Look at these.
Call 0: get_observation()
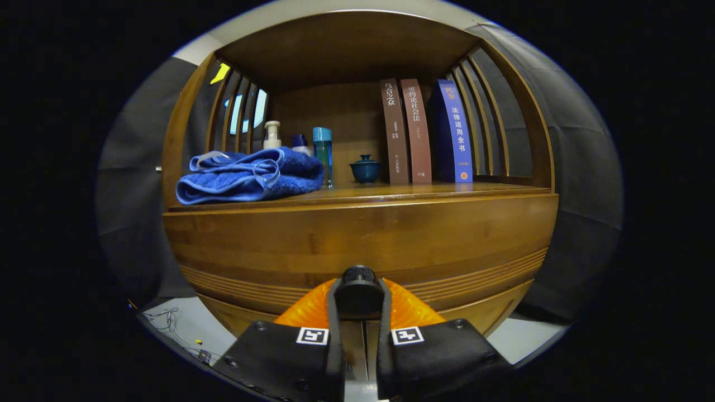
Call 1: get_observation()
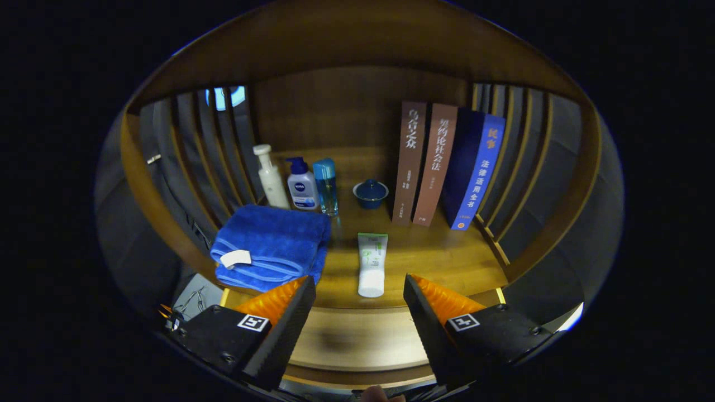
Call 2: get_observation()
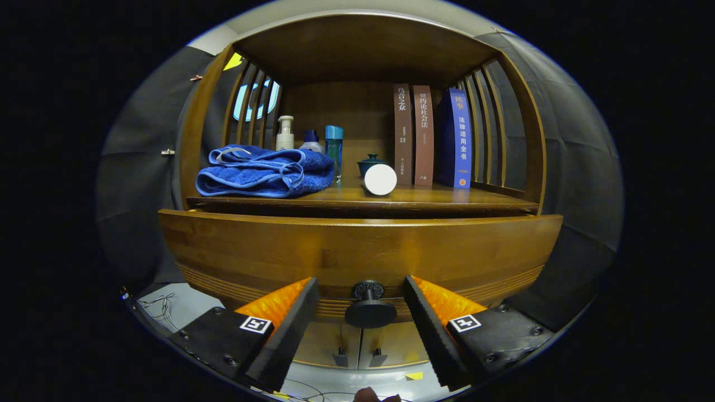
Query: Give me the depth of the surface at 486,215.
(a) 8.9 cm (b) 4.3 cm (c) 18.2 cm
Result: c
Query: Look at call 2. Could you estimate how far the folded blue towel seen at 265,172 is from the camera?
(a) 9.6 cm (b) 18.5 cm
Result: b
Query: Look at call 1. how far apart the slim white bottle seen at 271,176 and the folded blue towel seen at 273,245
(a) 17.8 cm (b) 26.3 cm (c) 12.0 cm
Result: a
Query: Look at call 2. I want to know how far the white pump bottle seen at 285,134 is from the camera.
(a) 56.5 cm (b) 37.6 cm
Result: b
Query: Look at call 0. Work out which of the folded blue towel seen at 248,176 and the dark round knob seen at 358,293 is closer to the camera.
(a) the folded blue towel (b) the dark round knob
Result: b
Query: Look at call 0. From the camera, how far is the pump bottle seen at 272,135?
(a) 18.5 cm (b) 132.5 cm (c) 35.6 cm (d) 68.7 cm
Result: c
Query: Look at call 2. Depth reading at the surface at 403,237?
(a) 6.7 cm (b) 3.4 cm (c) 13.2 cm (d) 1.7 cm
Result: c
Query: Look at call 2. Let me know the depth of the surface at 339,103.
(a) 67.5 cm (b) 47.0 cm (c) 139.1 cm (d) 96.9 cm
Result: b
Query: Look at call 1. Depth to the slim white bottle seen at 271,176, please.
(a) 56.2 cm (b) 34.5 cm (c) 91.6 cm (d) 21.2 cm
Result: b
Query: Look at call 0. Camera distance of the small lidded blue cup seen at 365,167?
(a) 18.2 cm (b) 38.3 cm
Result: b
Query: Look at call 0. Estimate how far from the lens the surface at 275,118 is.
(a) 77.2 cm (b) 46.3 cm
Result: b
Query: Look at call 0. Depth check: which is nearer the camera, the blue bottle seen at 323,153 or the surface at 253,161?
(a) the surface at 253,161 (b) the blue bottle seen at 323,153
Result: a
